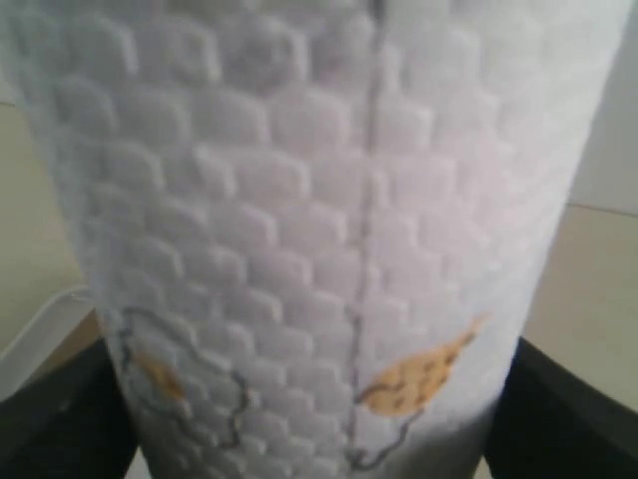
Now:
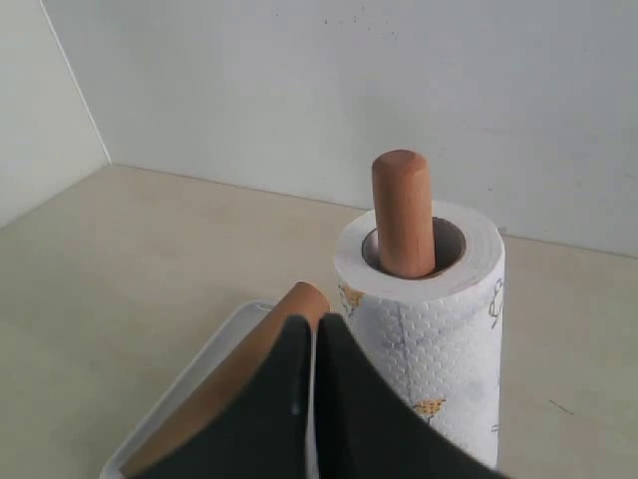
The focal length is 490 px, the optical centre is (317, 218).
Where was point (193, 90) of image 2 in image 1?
out of view
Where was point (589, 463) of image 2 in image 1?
out of view
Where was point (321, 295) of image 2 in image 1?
hidden
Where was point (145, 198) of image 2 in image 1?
out of view
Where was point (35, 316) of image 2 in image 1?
out of view
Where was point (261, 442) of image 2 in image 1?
on the gripper
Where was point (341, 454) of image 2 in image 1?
on the gripper
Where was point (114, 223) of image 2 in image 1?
out of view
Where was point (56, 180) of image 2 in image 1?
out of view
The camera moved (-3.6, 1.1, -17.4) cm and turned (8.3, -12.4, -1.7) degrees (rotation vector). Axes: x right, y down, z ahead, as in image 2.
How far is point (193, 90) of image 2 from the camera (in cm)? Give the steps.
Same point in image 1: out of view, so can't triangulate
Depth by eye ≈ 83.4 cm
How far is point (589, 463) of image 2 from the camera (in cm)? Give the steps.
Same point in image 1: out of view, so can't triangulate
Depth by eye ≈ 40.5 cm
